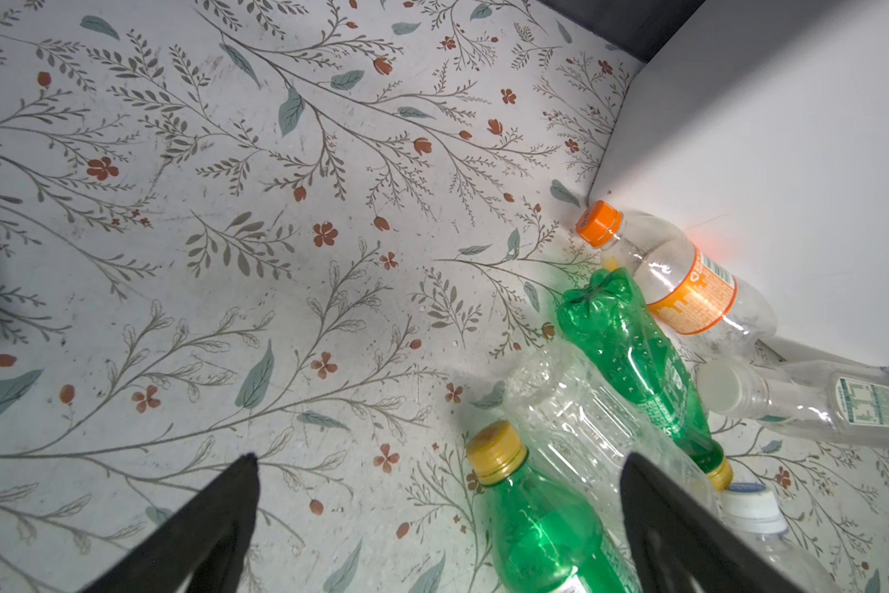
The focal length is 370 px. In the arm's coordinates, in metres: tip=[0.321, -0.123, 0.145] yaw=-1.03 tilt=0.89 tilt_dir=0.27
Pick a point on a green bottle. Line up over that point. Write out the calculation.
Green bottle: at (555, 553)
Going straight down, the gripper lands at: (361, 451)
Error right in the picture ≈ 0.087 m
Error up in the picture ≈ -0.042 m
Picture right, in the arm's axes = (cos(yaw), sin(yaw)) = (cos(-1.03), sin(-1.03)) = (0.515, -0.857)
Picture up, in the arm's axes = (-sin(yaw), cos(yaw)) = (0.857, 0.515)
Move = error right · picture right + error up · picture up = 0.087 · (0.515, -0.857) + (-0.042) · (0.857, 0.515) = (0.009, -0.096) m
New position = tip + move = (0.321, -0.123) + (0.009, -0.096) = (0.330, -0.219) m
Distance to move = √(0.009² + (-0.096)²) = 0.096 m
Lined up to begin with (within 0.02 m)? 0.096 ≥ 0.02, so no
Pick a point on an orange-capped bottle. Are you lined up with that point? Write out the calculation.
Orange-capped bottle: at (714, 309)
Going straight down, the gripper lands at: (361, 451)
Error right in the picture ≈ 0.237 m
Error up in the picture ≈ 0.083 m
Picture right, in the arm's axes = (cos(yaw), sin(yaw)) = (cos(-1.03), sin(-1.03)) = (0.515, -0.857)
Picture up, in the arm's axes = (-sin(yaw), cos(yaw)) = (0.857, 0.515)
Move = error right · picture right + error up · picture up = 0.237 · (0.515, -0.857) + 0.083 · (0.857, 0.515) = (0.193, -0.160) m
New position = tip + move = (0.321, -0.123) + (0.193, -0.160) = (0.514, -0.283) m
Distance to move = √(0.193² + (-0.160)²) = 0.251 m
Lined up (within 0.02 m)? 0.251 ≥ 0.02, so no
